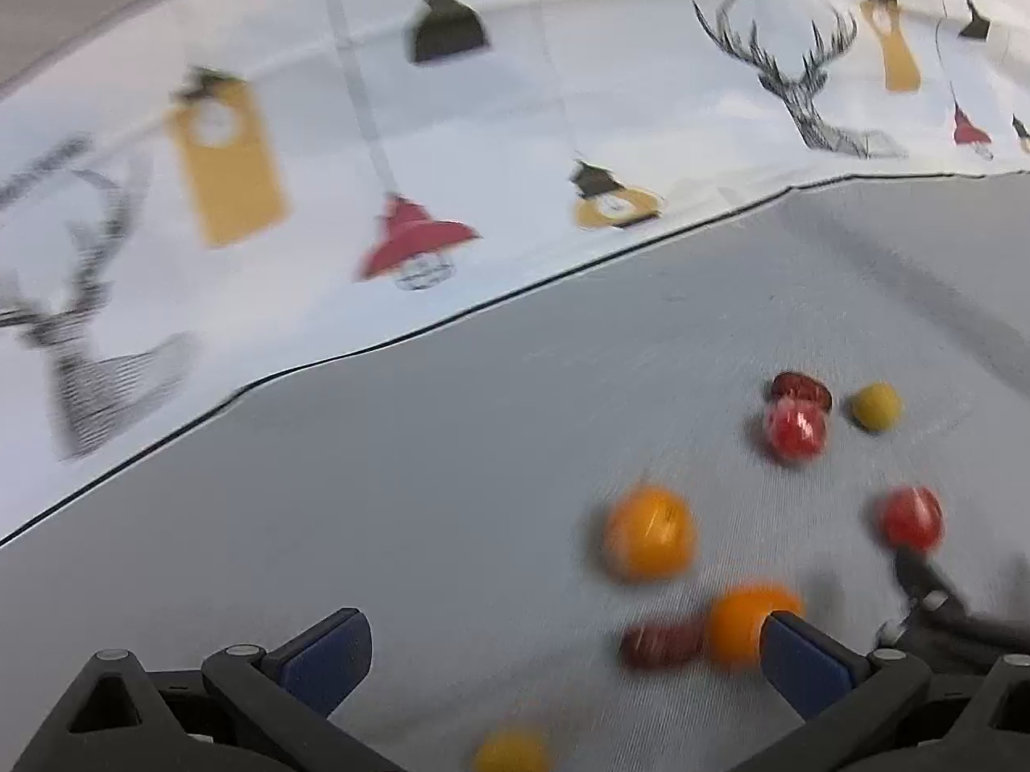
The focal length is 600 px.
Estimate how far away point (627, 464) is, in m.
0.282
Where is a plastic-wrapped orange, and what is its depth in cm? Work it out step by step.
Pixel: (737, 617)
Opposite edges: (710, 658), (780, 585)
Span in pixels = √((780 - 710)² + (658 - 585)²) = 101 px
True span ≈ 3.9 cm
Distance from the camera = focal length × true span / span in pixels = 600 × 3.9 / 101 = 23.2 cm
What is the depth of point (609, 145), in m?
0.400
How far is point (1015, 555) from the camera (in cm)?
24.4
